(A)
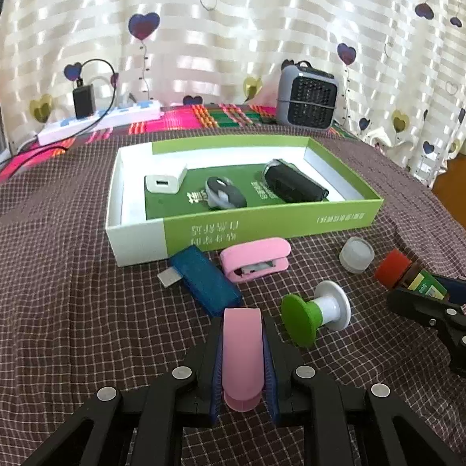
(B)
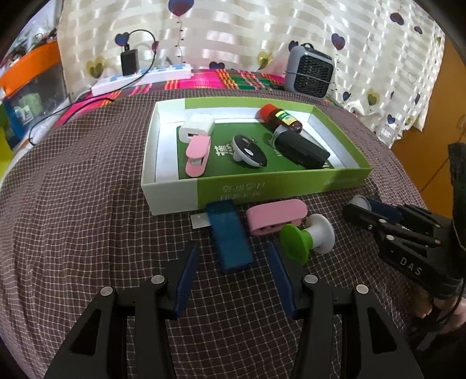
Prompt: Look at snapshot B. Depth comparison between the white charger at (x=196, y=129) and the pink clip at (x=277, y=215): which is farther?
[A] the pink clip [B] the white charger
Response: B

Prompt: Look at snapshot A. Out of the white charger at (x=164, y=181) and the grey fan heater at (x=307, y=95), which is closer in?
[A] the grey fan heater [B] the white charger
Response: B

